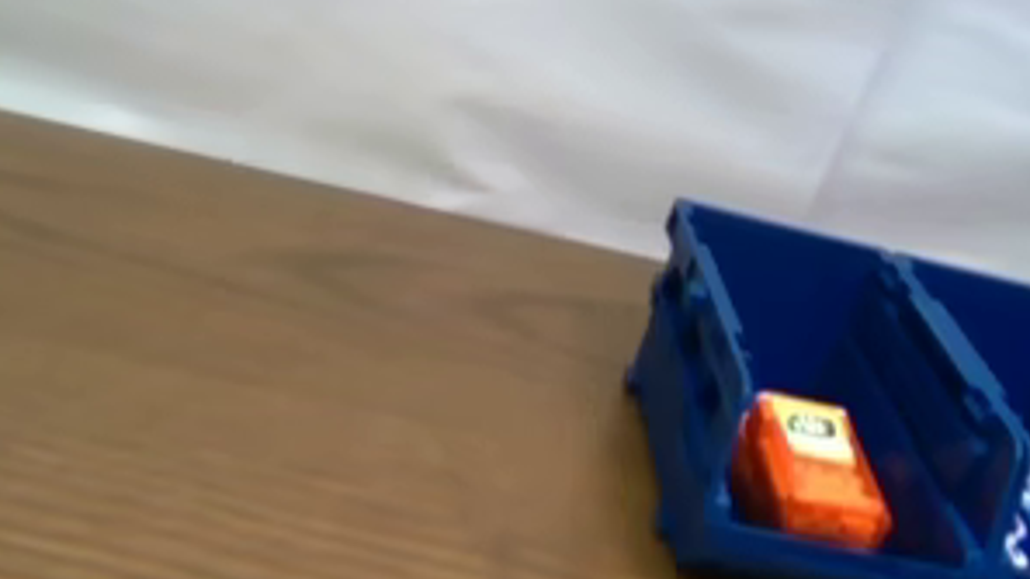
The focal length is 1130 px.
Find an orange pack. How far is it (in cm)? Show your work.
Position in the image: (806, 487)
Edges: (735, 452), (874, 483)
Size in the image = sqrt((874 - 735)^2 + (483 - 452)^2) = 142 px
True size ≈ 4.8 cm
Distance from the camera = focal length * true size / size in the image = 1130 * 4.8 / 142 = 38.2 cm
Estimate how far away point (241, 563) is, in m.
0.356
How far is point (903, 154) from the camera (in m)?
0.572
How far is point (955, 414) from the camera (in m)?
0.394
